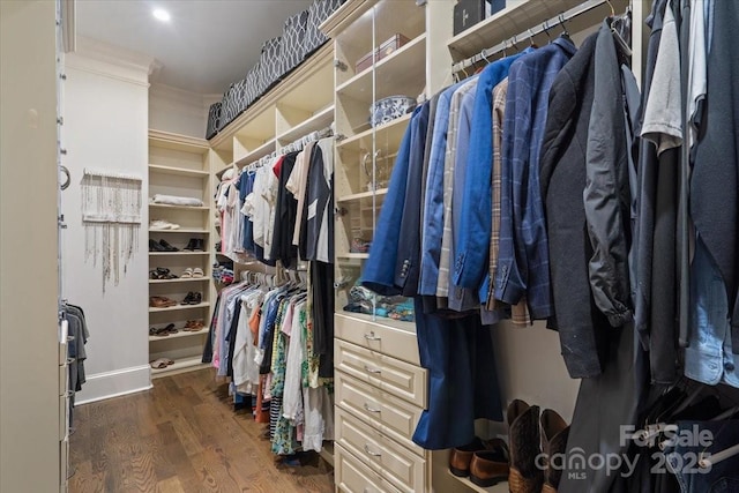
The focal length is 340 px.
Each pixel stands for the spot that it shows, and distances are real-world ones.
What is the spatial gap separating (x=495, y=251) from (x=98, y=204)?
3399mm

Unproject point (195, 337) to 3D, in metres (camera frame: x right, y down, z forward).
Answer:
(-1.94, 1.02, 3.81)

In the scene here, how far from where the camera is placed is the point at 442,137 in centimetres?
108

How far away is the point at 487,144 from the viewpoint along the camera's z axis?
3.06 feet

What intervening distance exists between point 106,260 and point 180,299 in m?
0.91

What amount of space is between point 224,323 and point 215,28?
2.30 m

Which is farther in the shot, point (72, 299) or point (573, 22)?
point (72, 299)

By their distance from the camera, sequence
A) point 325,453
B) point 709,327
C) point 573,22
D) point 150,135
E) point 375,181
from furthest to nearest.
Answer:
point 150,135
point 325,453
point 375,181
point 573,22
point 709,327

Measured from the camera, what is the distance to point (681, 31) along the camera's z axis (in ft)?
2.18

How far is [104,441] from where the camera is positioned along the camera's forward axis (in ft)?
7.35

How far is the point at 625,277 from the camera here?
2.32 ft

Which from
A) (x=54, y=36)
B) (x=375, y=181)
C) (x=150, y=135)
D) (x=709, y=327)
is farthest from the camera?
(x=150, y=135)

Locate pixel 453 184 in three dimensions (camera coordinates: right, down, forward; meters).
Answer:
(0.25, -0.19, 1.02)

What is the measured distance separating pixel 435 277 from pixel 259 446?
189 centimetres

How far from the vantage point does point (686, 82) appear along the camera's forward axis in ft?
2.10

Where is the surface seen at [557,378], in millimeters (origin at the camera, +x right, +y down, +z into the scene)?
(674, 473, 1225)

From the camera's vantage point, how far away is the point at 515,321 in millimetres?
870

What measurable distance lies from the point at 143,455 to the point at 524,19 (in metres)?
2.93

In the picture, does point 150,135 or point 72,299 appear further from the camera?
point 150,135

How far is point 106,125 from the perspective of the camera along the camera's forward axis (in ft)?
9.71

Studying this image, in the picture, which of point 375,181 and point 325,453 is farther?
point 325,453

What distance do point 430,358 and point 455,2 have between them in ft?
4.48

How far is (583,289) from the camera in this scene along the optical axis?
740 mm
